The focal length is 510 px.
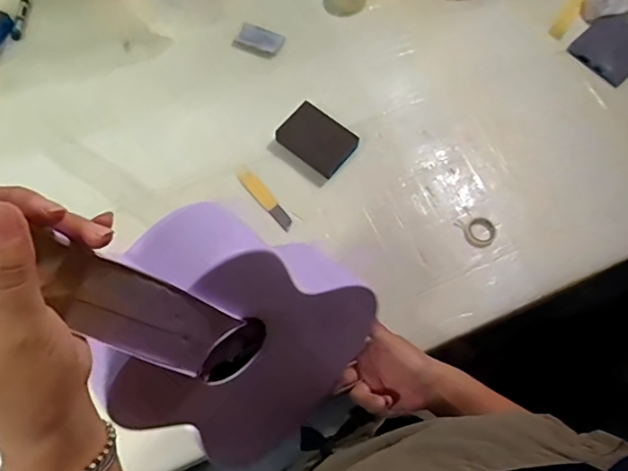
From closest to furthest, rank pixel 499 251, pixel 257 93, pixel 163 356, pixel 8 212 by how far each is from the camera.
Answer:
pixel 8 212
pixel 163 356
pixel 499 251
pixel 257 93

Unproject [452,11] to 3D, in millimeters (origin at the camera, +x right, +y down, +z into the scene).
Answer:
(202, -327, 746)

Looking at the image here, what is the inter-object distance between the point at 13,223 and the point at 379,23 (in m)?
0.673

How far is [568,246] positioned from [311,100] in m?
0.406

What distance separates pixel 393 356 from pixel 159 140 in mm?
442

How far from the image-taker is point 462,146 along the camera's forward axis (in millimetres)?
702

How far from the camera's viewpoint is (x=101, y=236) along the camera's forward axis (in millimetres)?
230

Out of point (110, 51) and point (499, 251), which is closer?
point (499, 251)

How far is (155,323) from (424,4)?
0.674 meters

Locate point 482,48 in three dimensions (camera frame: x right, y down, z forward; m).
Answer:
(0.245, -0.270, 0.740)

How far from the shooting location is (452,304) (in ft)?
2.066

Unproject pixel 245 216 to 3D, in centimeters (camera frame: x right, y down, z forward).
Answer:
(-9.0, -2.5, 67.2)

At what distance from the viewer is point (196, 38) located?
80.5cm

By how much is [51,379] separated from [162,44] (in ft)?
2.268

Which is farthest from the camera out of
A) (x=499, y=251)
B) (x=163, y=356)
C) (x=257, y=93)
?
(x=257, y=93)

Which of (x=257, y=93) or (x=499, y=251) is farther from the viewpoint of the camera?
(x=257, y=93)

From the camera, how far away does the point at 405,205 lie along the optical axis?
2.212ft

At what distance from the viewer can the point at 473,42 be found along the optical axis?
2.420 ft

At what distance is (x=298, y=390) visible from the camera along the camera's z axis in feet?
1.821

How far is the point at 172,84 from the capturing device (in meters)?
0.771

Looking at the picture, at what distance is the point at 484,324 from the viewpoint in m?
0.628

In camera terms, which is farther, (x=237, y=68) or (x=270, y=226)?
(x=237, y=68)

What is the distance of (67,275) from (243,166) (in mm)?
457
